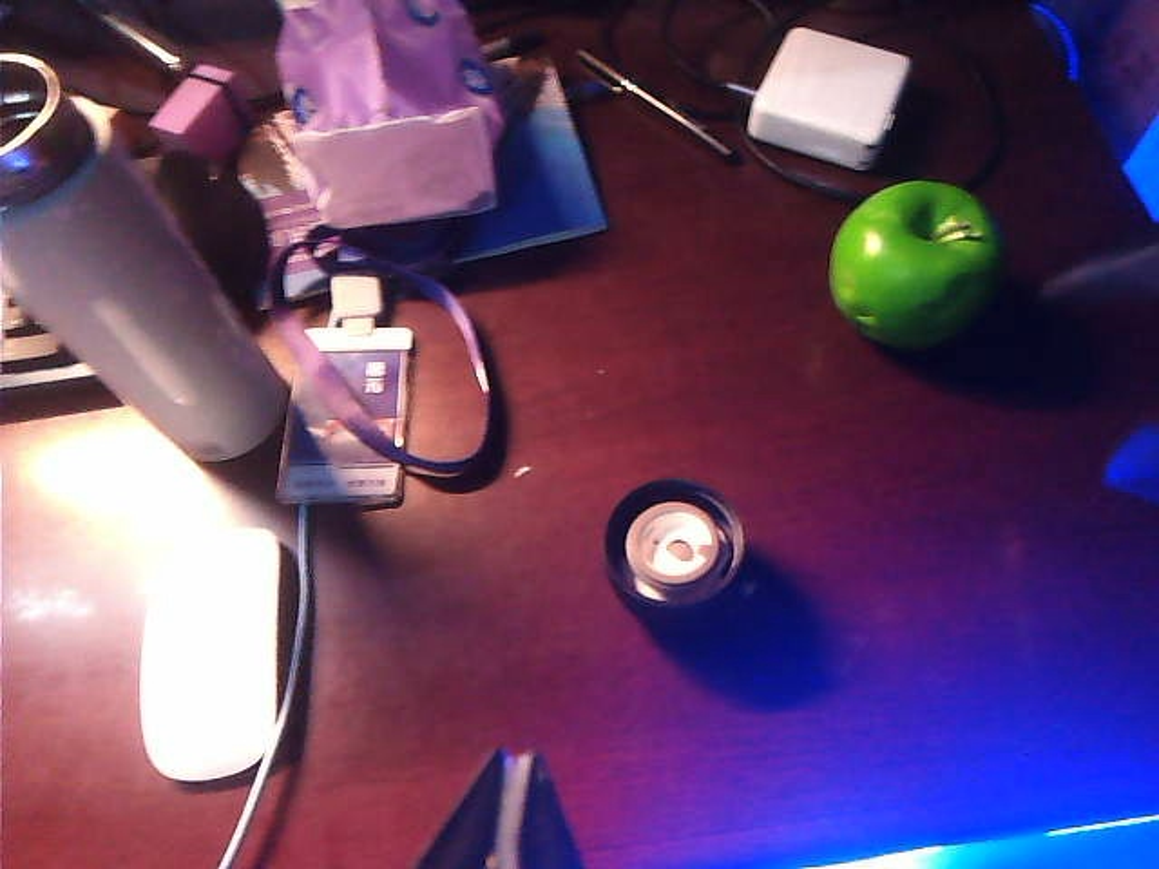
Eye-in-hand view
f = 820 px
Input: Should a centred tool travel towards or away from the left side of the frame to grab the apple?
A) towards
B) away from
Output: B
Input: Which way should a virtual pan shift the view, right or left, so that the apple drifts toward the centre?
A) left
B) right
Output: B
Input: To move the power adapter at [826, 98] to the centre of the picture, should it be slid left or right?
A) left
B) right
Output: A
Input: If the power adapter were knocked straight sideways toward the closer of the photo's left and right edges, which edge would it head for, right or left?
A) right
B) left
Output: A
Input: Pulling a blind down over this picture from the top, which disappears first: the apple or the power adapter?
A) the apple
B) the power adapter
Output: B
